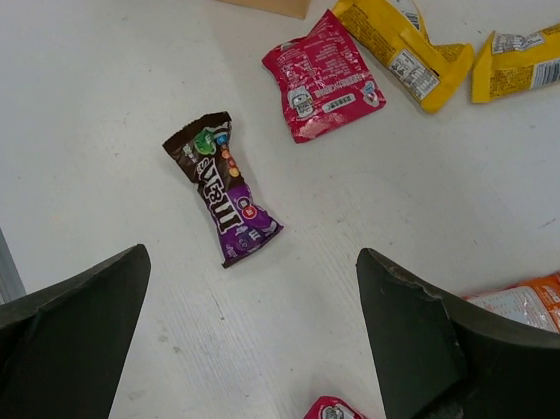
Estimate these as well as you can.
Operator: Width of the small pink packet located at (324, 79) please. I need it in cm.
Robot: 7.9
